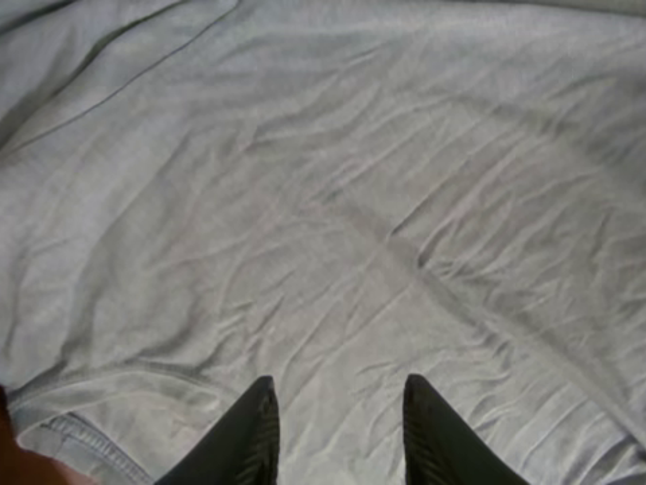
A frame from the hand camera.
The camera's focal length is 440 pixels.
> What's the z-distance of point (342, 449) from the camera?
0.256 m
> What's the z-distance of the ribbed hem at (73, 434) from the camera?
0.239 m
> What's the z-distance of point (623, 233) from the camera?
0.237 m
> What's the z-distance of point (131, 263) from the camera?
0.220 m
